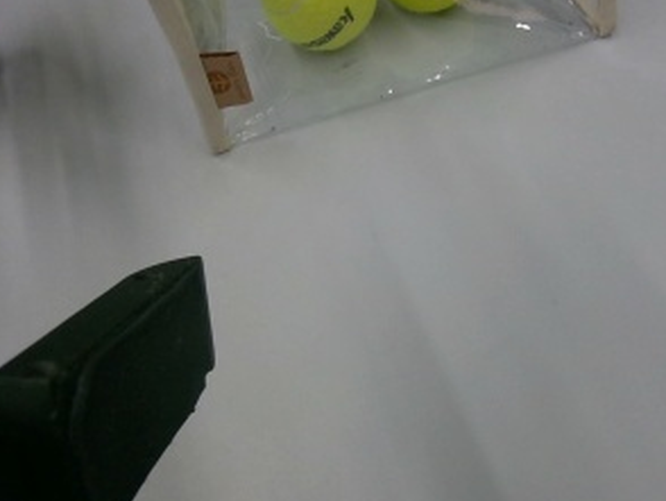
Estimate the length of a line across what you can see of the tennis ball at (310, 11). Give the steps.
True size ≈ 5.9 cm
Edges: (266, 11), (372, 11)
Size in pixels = 372 - 266 = 106 px
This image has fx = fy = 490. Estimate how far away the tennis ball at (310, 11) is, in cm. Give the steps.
Depth = focal length × true size / size in pixels = 490 × 5.9 / 106 = 27.3 cm
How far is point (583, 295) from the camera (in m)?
0.23
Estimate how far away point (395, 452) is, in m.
0.20
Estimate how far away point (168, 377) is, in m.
0.07
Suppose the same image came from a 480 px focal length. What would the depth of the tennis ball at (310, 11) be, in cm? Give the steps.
Depth = focal length × true size / size in pixels = 480 × 5.9 / 106 = 26.7 cm
